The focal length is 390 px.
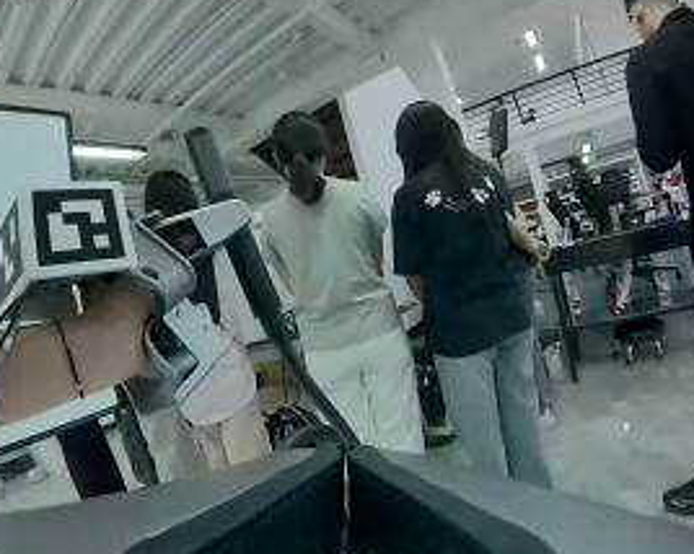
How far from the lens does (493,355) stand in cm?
118.5

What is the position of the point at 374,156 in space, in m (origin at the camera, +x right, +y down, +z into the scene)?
(0.238, -1.046, 3.286)

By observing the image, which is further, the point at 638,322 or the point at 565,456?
the point at 638,322

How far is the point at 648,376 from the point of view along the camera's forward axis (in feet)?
6.203

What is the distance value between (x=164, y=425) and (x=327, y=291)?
87.8 centimetres

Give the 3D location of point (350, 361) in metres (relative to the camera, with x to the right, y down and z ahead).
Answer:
(0.012, 0.263, 1.203)

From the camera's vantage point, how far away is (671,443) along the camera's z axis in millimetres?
1273

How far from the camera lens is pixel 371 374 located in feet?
3.980

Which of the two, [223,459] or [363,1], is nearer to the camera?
[223,459]

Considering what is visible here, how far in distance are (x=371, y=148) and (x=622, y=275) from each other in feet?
7.206

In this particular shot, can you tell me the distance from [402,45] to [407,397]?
2.657 metres

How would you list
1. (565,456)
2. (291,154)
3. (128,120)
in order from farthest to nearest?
1. (128,120)
2. (565,456)
3. (291,154)

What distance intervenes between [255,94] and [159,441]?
3.023 m

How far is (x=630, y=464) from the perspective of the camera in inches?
50.39

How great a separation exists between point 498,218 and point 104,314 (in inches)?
45.27

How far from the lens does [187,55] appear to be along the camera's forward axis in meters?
2.488

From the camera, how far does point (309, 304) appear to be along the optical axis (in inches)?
47.23

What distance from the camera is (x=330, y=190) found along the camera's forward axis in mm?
1165

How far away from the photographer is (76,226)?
21.0cm

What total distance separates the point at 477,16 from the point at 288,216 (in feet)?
7.765

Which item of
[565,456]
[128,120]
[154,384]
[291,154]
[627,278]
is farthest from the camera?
[128,120]

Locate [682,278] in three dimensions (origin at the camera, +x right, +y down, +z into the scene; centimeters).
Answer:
(263.4, 3.5, 251.9)

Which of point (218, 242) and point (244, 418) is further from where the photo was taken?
point (244, 418)
